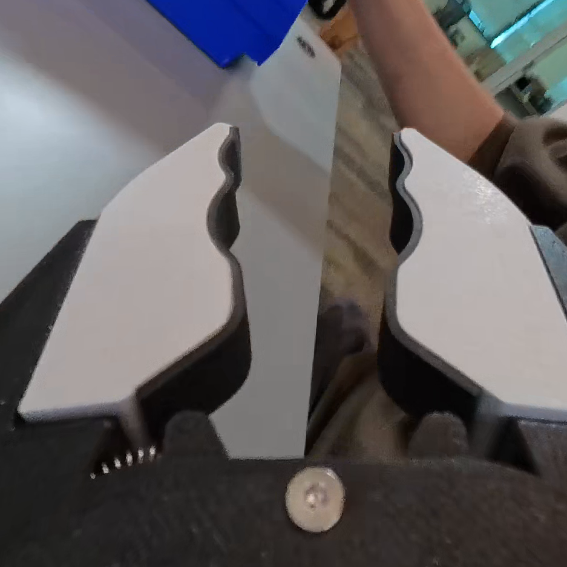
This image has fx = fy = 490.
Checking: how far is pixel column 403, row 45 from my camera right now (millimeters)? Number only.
400
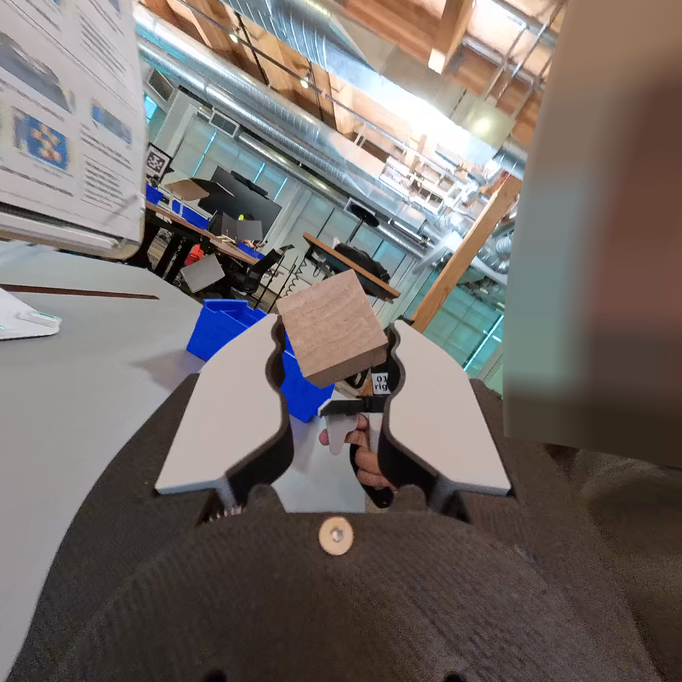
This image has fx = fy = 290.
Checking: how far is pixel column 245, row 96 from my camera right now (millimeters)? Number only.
4704
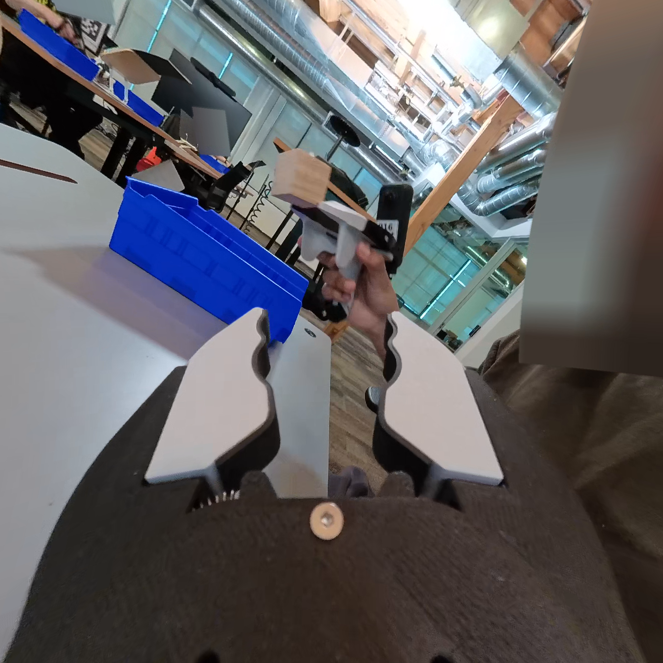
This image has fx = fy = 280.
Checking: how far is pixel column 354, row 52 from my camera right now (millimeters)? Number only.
3834
